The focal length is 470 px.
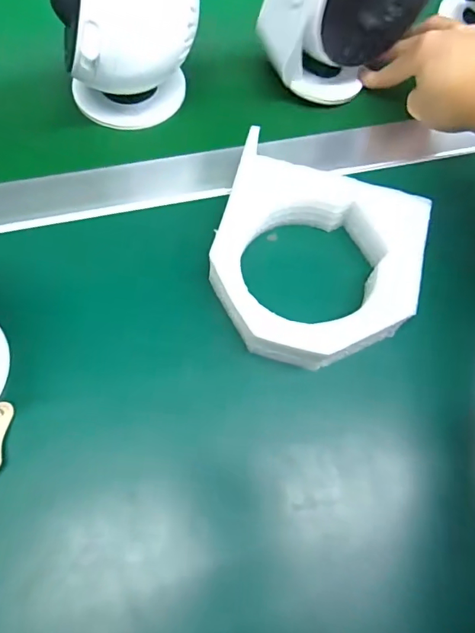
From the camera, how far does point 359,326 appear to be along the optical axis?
260 mm

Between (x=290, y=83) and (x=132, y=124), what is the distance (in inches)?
4.89

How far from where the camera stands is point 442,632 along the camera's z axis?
287mm

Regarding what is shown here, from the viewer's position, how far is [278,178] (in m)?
0.301

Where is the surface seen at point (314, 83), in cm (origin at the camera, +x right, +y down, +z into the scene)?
(6.0, -18.0, 36.4)

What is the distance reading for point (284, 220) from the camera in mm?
317

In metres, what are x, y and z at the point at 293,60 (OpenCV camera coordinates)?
(0.040, -0.182, 0.334)

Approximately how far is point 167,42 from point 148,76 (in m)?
0.023

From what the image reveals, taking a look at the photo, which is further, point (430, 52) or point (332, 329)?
point (430, 52)

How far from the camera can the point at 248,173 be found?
295 millimetres

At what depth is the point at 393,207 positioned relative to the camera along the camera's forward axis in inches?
11.52

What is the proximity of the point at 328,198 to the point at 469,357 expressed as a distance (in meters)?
0.150

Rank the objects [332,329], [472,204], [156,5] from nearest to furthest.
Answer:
[332,329], [156,5], [472,204]

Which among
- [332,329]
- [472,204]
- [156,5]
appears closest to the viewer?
[332,329]

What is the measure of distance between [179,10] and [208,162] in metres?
0.096

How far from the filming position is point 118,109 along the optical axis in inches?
13.98

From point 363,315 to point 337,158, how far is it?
0.180 metres

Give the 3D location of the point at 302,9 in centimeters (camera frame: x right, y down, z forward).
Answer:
(4.2, -19.6, 30.1)

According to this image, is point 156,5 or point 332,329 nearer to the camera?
point 332,329

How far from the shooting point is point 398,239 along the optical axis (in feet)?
0.927

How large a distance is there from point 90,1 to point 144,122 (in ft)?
0.323

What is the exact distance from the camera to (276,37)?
1.073 feet

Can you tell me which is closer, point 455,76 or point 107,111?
point 455,76
